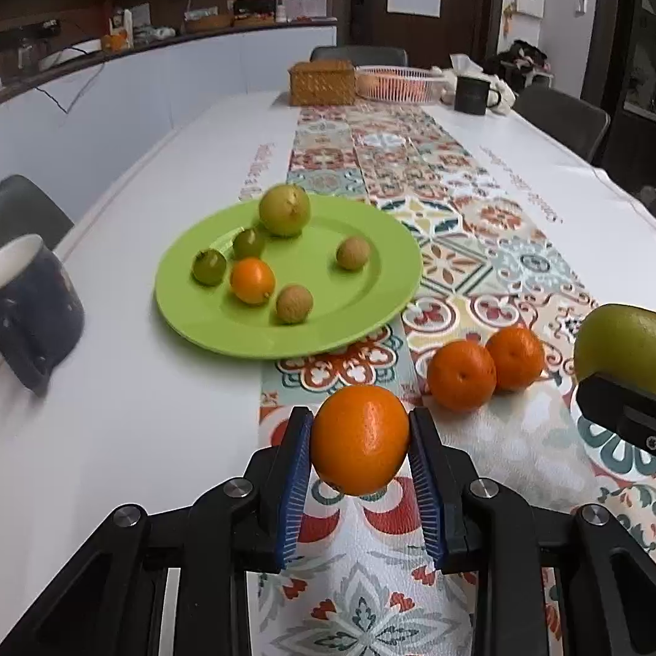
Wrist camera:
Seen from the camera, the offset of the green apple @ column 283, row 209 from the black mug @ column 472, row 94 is 34.5 cm to the left, 46.4 cm down and 46.3 cm back.
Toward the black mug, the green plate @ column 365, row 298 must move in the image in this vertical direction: up.
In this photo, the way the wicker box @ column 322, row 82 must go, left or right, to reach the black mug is right.
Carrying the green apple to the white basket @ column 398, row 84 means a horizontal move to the right in the frame.
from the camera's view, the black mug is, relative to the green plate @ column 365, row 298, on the right.
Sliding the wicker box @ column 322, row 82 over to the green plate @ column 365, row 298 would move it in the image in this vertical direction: down.
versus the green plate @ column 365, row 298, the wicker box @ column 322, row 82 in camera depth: farther
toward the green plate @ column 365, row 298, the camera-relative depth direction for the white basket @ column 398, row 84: closer
